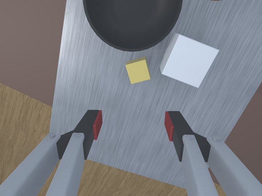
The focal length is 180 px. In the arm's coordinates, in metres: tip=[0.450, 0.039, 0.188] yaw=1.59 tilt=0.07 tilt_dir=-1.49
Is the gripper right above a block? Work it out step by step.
Block: pixel (138, 70)
Spot straight below the gripper: (139, 79)
Error right in the picture ≈ -0.002 m
Error up in the picture ≈ 0.018 m
Picture right, in the arm's axes = (cos(yaw), sin(yaw)) = (cos(1.59), sin(1.59)) = (-0.019, 1.000)
Picture up, in the arm's axes = (-sin(yaw), cos(yaw)) = (-1.000, -0.019)
Move = error right × picture right + error up × picture up = -0.002 × (-0.019, 1.000) + 0.018 × (-1.000, -0.019) = (-0.018, -0.002) m
New position = tip + move = (0.450, 0.039) + (-0.018, -0.002) = (0.432, 0.037) m
Length of the move = √((-0.018)² + (-0.002)²) = 0.018 m
Lined up (within 0.02 m)? 0.018 < 0.02, so yes
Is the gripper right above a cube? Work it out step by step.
Cube: pixel (187, 60)
Spot straight below the gripper: (139, 79)
Error right in the picture ≈ 0.050 m
Error up in the picture ≈ 0.034 m
Picture right, in the arm's axes = (cos(yaw), sin(yaw)) = (cos(1.59), sin(1.59)) = (-0.019, 1.000)
Picture up, in the arm's axes = (-sin(yaw), cos(yaw)) = (-1.000, -0.019)
Move = error right × picture right + error up × picture up = 0.050 × (-0.019, 1.000) + 0.034 × (-1.000, -0.019) = (-0.035, 0.049) m
New position = tip + move = (0.450, 0.039) + (-0.035, 0.049) = (0.415, 0.088) m
Length of the move = √((-0.035)² + 0.049²) = 0.060 m
Lined up (within 0.02 m)? 0.060 ≥ 0.02, so no
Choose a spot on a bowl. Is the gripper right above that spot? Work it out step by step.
Bowl: pixel (132, 21)
Spot straight below the gripper: (139, 79)
Error right in the picture ≈ -0.010 m
Error up in the picture ≈ 0.071 m
Picture right, in the arm's axes = (cos(yaw), sin(yaw)) = (cos(1.59), sin(1.59)) = (-0.019, 1.000)
Picture up, in the arm's axes = (-sin(yaw), cos(yaw)) = (-1.000, -0.019)
Move = error right × picture right + error up × picture up = -0.010 × (-0.019, 1.000) + 0.071 × (-1.000, -0.019) = (-0.071, -0.011) m
New position = tip + move = (0.450, 0.039) + (-0.071, -0.011) = (0.379, 0.028) m
Length of the move = √((-0.071)² + (-0.011)²) = 0.072 m
Lined up (within 0.02 m)? 0.072 ≥ 0.02, so no
